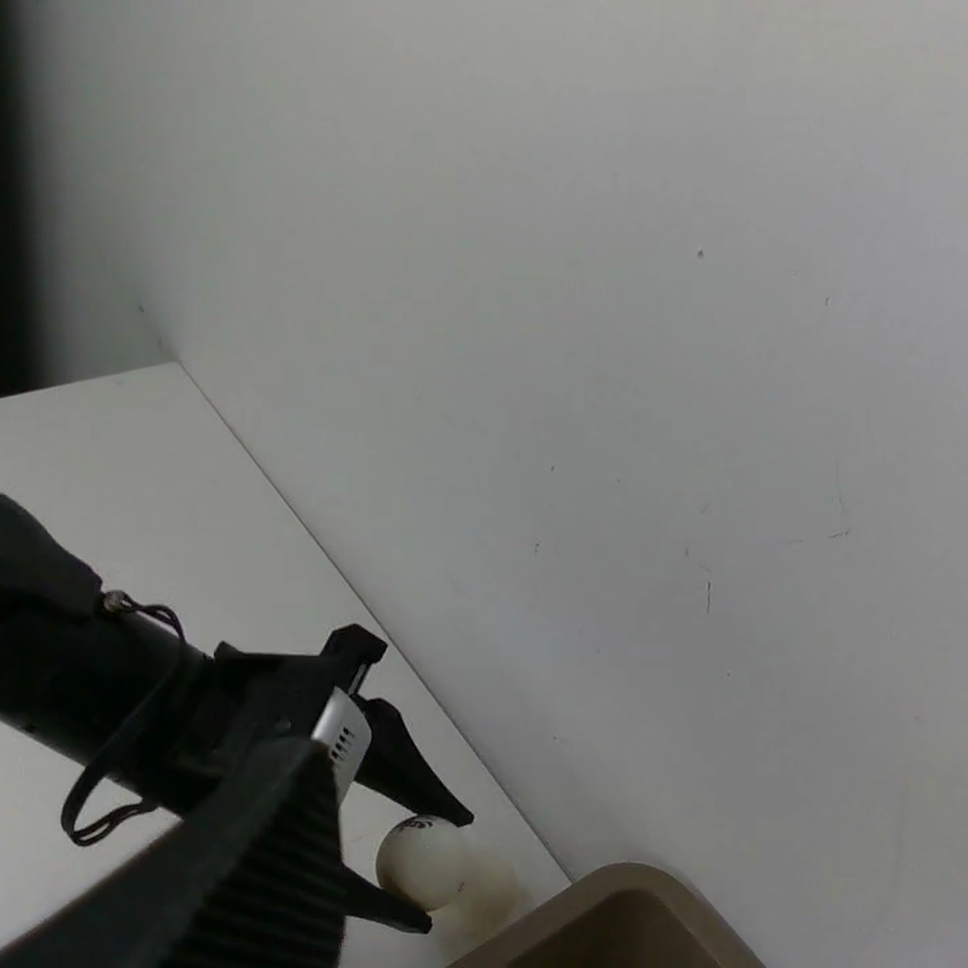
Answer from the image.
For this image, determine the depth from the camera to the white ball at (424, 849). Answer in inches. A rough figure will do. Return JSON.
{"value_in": 21}
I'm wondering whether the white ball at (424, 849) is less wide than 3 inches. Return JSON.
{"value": true}
